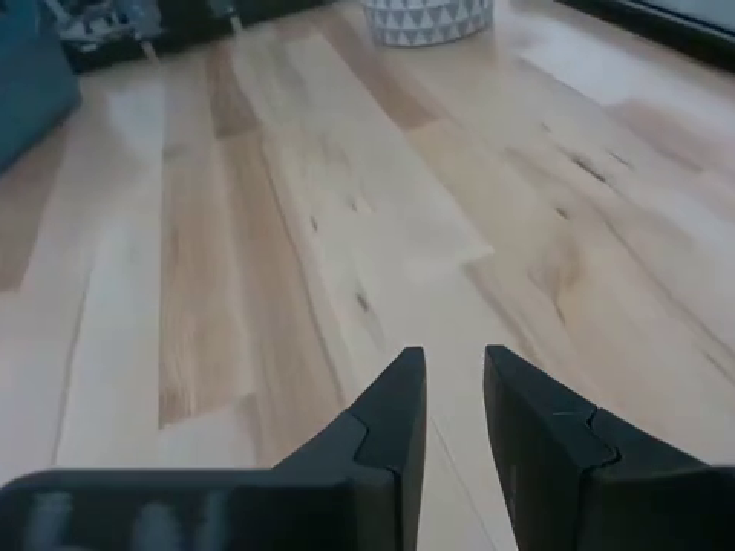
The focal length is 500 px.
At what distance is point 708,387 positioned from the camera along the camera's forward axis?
177 mm

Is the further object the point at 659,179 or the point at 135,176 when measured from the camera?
the point at 135,176

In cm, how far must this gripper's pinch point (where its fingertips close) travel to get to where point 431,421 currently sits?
9.5

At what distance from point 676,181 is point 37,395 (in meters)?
0.349

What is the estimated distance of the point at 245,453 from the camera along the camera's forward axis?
0.666 ft

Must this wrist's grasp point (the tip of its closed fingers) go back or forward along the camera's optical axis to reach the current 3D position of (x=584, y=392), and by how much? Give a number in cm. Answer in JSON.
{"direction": "forward", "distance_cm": 8.0}

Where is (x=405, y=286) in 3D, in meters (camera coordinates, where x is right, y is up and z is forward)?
(0.020, -0.006, 0.251)

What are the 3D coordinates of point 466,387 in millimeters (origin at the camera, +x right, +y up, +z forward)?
(41, -46, 202)

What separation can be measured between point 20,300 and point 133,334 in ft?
0.317

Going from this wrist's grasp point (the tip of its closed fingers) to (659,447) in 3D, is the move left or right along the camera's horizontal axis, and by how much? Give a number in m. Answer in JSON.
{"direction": "right", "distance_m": 0.017}

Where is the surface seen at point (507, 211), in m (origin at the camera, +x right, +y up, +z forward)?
(0.079, 0.036, 0.275)

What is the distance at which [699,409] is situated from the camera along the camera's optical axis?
0.565ft

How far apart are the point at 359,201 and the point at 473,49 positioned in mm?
233

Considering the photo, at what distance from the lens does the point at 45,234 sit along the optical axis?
1.188 feet

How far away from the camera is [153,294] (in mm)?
289

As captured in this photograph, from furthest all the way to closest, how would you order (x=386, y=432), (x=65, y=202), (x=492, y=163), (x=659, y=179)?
(x=65, y=202) > (x=492, y=163) > (x=659, y=179) > (x=386, y=432)

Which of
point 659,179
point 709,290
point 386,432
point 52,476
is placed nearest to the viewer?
point 52,476

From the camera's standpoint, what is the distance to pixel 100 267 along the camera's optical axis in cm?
32.0

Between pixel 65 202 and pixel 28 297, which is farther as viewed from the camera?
pixel 65 202

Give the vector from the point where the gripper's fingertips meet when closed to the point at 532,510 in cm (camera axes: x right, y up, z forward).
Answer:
(0.5, -1.7, -3.5)

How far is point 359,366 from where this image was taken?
221mm

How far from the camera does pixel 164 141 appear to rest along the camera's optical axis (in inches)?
17.11

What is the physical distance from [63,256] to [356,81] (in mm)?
270

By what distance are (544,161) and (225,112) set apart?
0.953ft

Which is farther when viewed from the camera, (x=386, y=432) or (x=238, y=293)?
(x=238, y=293)

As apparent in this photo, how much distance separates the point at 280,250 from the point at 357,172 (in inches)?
3.24

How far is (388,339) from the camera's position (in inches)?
9.00
